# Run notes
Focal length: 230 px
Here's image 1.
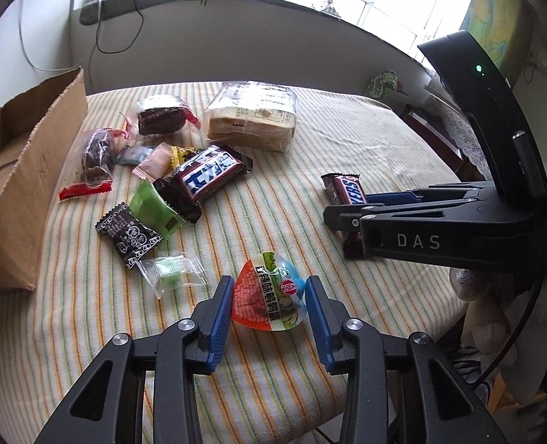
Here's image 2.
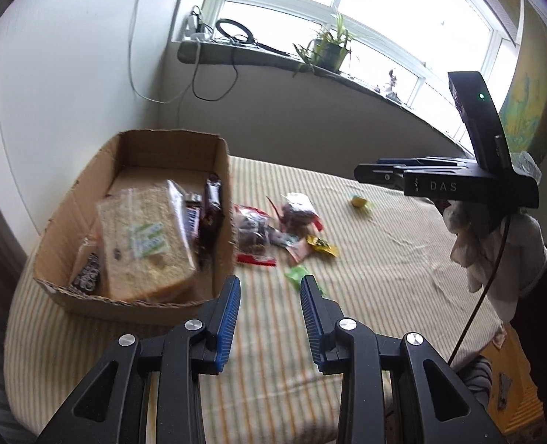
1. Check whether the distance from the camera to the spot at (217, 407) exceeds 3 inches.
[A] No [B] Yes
B
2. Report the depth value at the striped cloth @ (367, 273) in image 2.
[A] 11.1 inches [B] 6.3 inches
A
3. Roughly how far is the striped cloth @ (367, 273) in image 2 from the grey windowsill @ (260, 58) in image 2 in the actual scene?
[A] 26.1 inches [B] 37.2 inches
A
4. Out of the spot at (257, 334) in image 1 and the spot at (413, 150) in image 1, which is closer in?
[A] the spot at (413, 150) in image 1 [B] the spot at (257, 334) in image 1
B
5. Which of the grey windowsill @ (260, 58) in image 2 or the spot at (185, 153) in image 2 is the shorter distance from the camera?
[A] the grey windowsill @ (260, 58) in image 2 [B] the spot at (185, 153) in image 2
B
